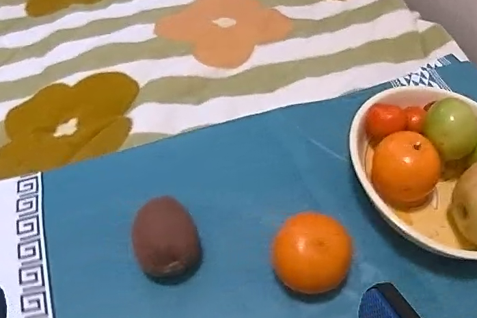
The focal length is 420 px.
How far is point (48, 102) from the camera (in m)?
0.743
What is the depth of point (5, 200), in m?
0.368
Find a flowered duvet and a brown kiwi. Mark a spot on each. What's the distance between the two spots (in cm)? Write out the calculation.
Flowered duvet: pixel (65, 66), depth ≈ 80.8 cm
Brown kiwi: pixel (165, 245), depth ≈ 29.0 cm
Offset across the image ≈ 33.8 cm
Depth offset = 80.8 - 29.0 = 51.8 cm
Total distance = √(offset across the image² + depth offset²) = √(33.8² + 51.8²) = 61.9 cm
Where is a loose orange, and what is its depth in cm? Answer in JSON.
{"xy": [312, 252], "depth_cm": 26.4}
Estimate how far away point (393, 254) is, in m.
0.300
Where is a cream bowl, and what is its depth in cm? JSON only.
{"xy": [365, 182], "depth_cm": 30.8}
